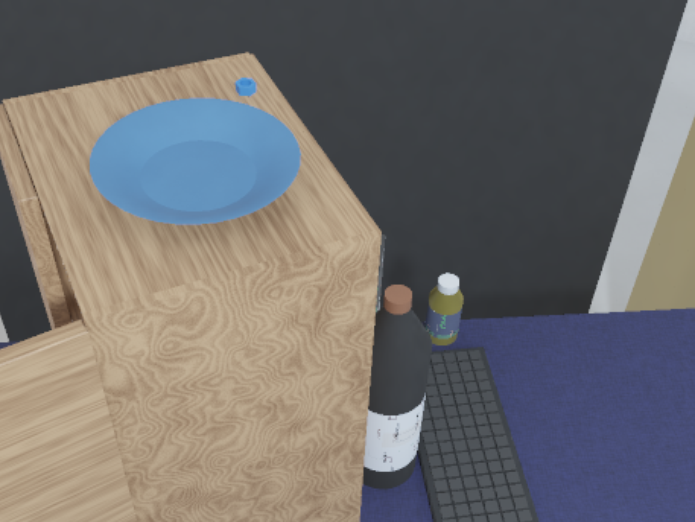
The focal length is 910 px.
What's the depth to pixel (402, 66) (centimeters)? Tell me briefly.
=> The depth is 147.5 centimeters.
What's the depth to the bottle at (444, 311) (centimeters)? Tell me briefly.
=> The depth is 128.7 centimeters.
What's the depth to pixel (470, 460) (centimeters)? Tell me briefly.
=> The depth is 117.4 centimeters.
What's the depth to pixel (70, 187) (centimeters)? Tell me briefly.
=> The depth is 72.1 centimeters.
